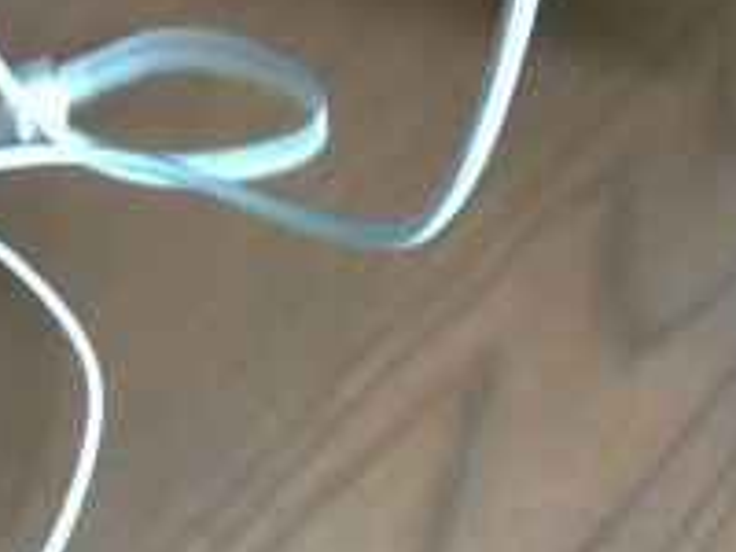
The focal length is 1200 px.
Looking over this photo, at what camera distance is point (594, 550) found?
1.151ft

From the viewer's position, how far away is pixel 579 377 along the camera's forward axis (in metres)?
0.368

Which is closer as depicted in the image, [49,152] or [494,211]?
[49,152]

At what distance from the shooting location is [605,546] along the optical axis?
1.156 ft

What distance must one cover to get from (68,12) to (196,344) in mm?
100

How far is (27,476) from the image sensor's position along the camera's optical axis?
29.4cm

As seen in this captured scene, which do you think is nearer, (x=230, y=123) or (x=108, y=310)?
(x=108, y=310)

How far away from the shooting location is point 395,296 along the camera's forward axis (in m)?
0.351

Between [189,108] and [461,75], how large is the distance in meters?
0.093

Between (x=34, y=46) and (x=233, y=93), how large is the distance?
0.056 metres

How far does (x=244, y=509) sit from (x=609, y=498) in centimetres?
11.4

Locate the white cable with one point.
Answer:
(20, 101)

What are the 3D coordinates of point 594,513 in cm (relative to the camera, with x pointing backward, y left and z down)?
(-35.5, -6.8, 7.1)

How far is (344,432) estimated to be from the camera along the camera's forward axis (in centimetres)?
33.1

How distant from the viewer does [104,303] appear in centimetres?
31.5

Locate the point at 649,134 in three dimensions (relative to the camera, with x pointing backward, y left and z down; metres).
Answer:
(-0.411, -0.098, -0.049)

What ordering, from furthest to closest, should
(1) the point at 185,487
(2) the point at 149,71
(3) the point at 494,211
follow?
(3) the point at 494,211
(2) the point at 149,71
(1) the point at 185,487

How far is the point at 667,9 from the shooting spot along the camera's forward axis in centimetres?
43.5
